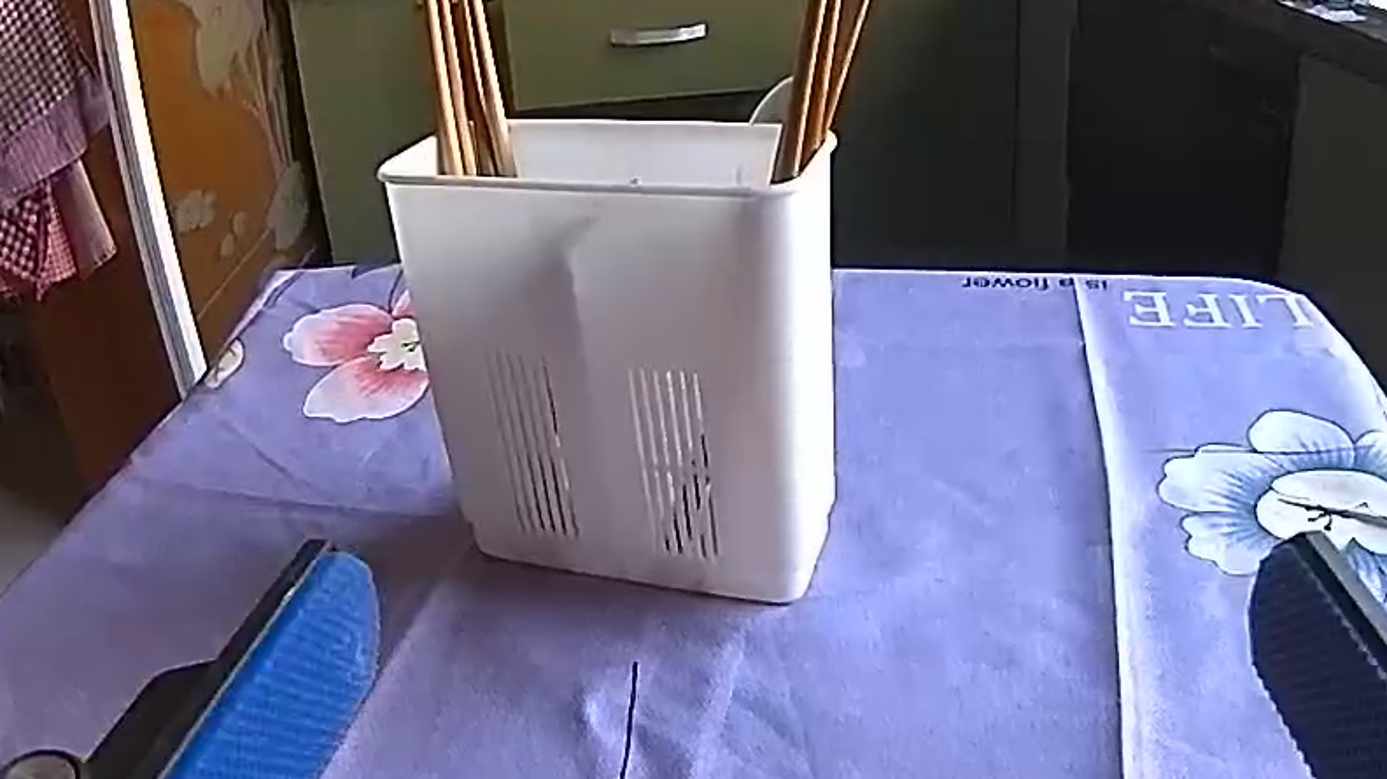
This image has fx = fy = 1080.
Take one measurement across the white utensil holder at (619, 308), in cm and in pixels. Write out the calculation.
True size: about 16.4 cm
Edges: (603, 121), (612, 575)
Size in the image = sqrt((612 - 603)^2 + (575 - 121)^2) = 454 px
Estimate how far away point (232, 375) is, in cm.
53.7
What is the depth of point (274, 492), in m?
0.437
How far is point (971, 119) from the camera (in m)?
1.926
